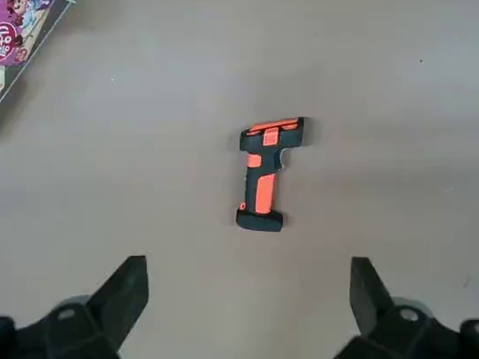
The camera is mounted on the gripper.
Operator: Q: how far are the fingertips from the orange-and-black scanner seen at (265, 172)?
Robot: approximately 39.4 cm
